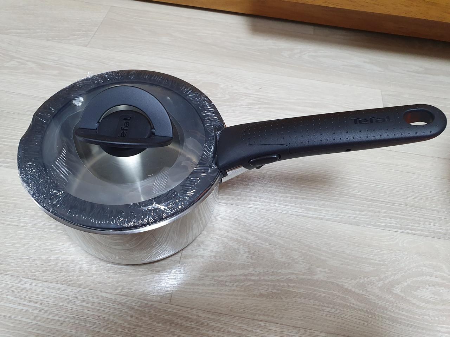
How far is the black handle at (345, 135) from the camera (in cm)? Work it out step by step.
Endpoints: (217, 152), (444, 113)
Real size ≈ 19.6 cm
Size in pixels = √((444 - 217)² + (152 - 113)²) = 230 px
Focal length ≈ 340 px
Depth = focal length × real size / size in pixels = 340 × 19.6 / 230 = 29.0 cm
